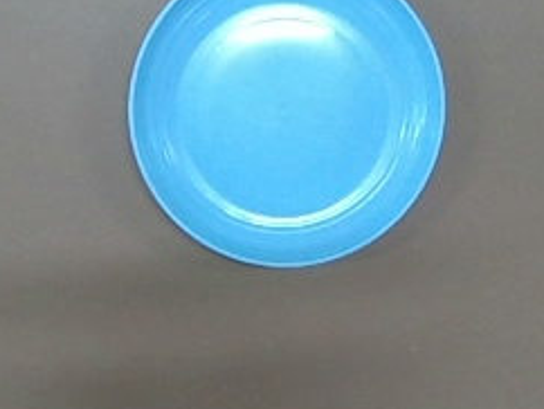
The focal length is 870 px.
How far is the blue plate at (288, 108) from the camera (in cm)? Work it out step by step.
Actual span: about 19.8 cm
Opposite edges: (145, 179), (431, 36)
Span in pixels = sqrt((431 - 145)^2 + (179 - 36)^2) = 320 px
Depth = focal length * actual span / span in pixels = 870 * 19.8 / 320 = 53.8 cm
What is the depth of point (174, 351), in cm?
58.6
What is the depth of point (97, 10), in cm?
55.0
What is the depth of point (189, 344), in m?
0.586
